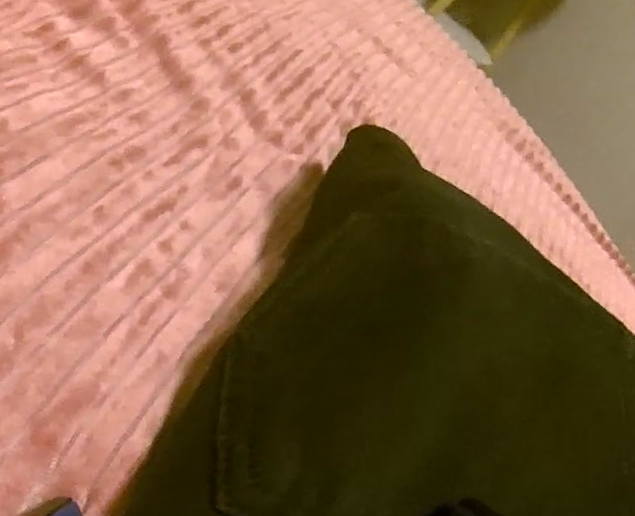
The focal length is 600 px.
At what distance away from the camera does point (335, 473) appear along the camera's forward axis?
15.7cm

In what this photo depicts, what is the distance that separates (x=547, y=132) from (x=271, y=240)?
1.843 meters

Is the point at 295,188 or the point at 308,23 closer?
the point at 295,188

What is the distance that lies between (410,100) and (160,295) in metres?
0.264

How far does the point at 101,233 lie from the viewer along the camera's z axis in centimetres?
19.1

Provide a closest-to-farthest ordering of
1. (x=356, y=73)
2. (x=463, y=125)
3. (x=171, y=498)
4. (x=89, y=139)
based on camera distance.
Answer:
(x=171, y=498) < (x=89, y=139) < (x=356, y=73) < (x=463, y=125)

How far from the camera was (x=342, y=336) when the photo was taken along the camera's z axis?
0.187 metres

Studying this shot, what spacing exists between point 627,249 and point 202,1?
1.857 meters

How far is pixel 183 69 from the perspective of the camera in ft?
0.863

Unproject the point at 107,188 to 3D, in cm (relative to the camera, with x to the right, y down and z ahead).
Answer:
(-7.3, -2.6, 20.2)

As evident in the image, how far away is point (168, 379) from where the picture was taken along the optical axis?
0.180 m

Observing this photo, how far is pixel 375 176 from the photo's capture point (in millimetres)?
243

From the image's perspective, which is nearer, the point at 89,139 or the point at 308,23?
the point at 89,139

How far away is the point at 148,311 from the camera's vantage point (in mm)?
189

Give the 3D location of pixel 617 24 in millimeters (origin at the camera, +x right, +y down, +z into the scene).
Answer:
(963, -784, 1641)

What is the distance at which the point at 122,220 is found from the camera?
20.0 cm

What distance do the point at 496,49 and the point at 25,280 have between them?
1882mm
